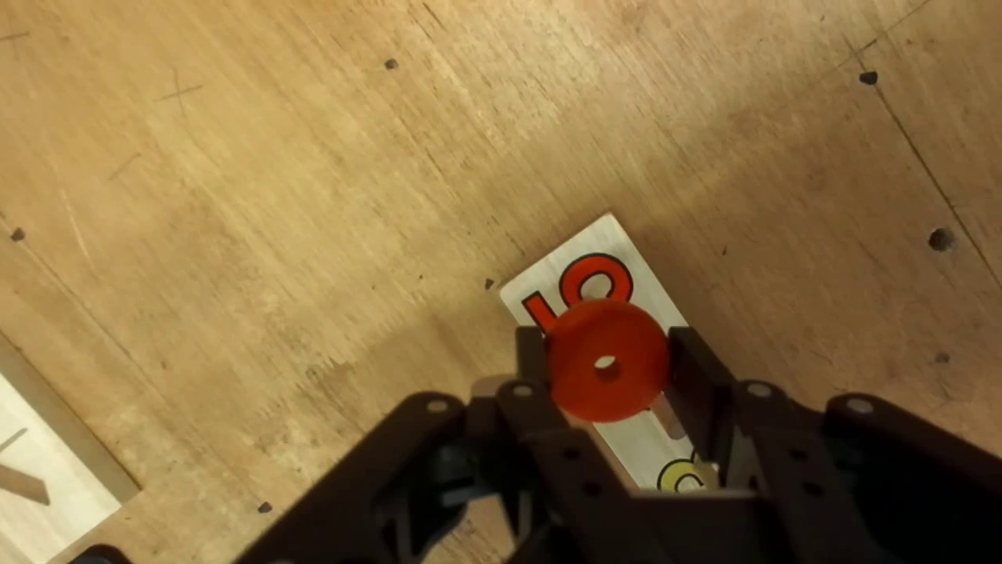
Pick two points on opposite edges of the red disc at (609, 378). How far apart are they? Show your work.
True span ≈ 3.5 cm
Edges: (602, 299), (613, 421)
Apparent span = √((613 − 602)² + (421 − 299)²) = 122 px
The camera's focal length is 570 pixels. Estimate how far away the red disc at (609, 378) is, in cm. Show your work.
Distance from the camera = focal length × true span ÷ apparent span = 570 × 3.5 ÷ 122 = 16.4 cm
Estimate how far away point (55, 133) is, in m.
0.228
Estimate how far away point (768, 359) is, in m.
0.236
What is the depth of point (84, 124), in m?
0.227
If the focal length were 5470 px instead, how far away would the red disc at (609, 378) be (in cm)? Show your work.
Distance from the camera = focal length × true span ÷ apparent span = 5470 × 3.5 ÷ 122 = 156.9 cm
